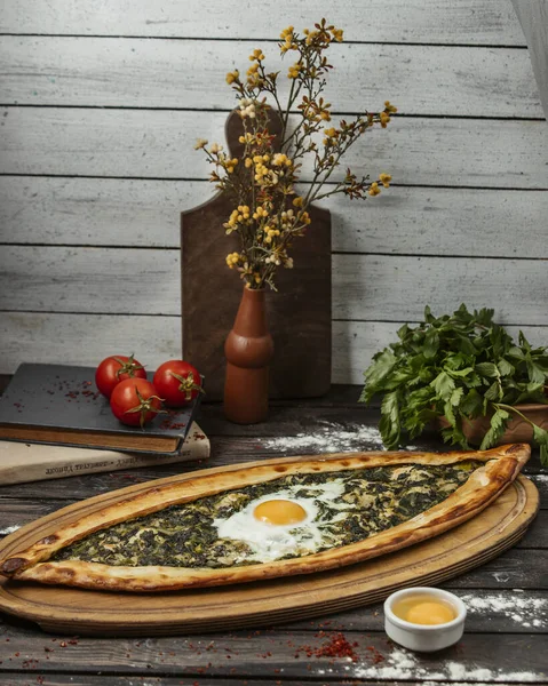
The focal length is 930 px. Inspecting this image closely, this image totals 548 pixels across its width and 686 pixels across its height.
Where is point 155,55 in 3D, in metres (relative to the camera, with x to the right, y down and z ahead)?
(-0.33, -0.79, 2.56)

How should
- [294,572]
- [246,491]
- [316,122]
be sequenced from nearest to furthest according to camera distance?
[294,572], [246,491], [316,122]

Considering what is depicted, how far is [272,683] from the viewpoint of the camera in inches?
59.1

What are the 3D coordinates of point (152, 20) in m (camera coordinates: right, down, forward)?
(-0.33, -0.88, 2.54)

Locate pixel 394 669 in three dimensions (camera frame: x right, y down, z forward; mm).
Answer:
(198, 540, 1535)

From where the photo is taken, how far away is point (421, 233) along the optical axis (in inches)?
106

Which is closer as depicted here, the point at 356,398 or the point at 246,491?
the point at 246,491

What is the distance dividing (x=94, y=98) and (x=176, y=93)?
23 cm

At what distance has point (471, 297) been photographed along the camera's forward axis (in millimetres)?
2760

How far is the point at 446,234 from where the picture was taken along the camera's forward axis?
8.87 ft

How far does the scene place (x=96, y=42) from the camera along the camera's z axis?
2.56 metres

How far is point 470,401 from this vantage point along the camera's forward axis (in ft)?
7.49

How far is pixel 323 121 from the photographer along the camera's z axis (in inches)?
102

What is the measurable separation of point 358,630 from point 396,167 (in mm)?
1442

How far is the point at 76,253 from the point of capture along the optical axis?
2.73 meters

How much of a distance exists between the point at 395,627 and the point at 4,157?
1.78 meters

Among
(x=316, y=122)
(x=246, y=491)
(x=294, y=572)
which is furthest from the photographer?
(x=316, y=122)

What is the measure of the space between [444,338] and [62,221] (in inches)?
45.1

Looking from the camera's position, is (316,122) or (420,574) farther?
(316,122)

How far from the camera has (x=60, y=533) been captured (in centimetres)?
180

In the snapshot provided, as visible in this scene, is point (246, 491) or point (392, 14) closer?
point (246, 491)

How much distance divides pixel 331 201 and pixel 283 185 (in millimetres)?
363

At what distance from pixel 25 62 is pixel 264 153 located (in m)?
0.78
